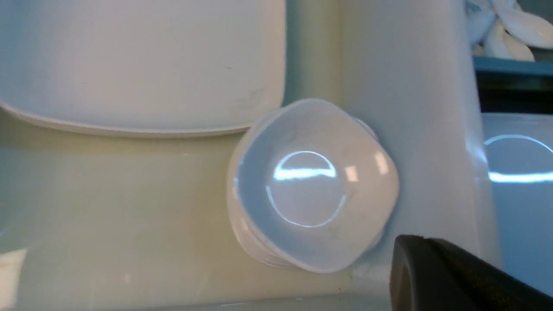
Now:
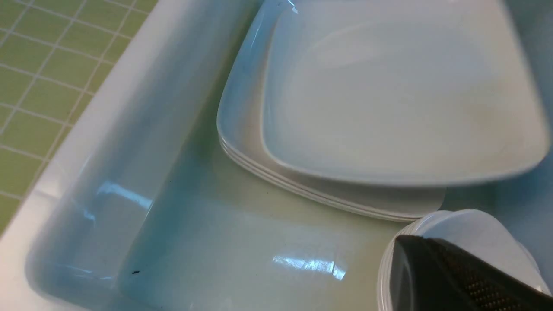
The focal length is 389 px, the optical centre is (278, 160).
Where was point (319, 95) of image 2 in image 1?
[112, 13]
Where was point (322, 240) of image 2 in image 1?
[165, 176]
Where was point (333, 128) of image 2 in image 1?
[141, 48]
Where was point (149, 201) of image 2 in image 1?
out of view
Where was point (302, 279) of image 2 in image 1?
[154, 225]
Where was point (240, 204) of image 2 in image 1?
[54, 169]
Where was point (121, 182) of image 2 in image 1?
out of view
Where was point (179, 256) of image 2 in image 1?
out of view
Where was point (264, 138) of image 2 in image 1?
[54, 83]
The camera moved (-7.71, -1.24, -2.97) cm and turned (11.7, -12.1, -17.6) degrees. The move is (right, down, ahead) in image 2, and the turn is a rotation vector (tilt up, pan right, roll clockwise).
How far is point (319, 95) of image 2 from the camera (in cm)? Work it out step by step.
Same point in image 1: (112, 13)
Lens distortion: small
Corrected for the turn = (112, 13) rotated by (-11.7, 12.1, 17.6) degrees = (242, 76)
Shift in x = 242 - 319 = -77 px
Pixels from centre = 242 - 278 = -36 px
Depth = (focal length × move right - pixels from centre × move ahead) / shift = (389 × (-7.71) - (-36) × (-2.97)) / (-77) = (-2999.19 - 106.92) / (-77) = -3106.11 / (-77) = 40.3 cm
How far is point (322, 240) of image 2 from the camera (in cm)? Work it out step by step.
Same point in image 1: (165, 176)
Lens distortion: small
Corrected for the turn = (165, 176) rotated by (-11.7, 12.1, 17.6) degrees = (236, 232)
Shift in x = 236 - 322 = -86 px
Pixels from centre = 236 - 278 = -42 px
Depth = (focal length × move right - pixels from centre × move ahead) / shift = (389 × (-7.71) - (-42) × (-2.97)) / (-86) = (-2999.19 - 124.74) / (-86) = -3123.93 / (-86) = 36.3 cm
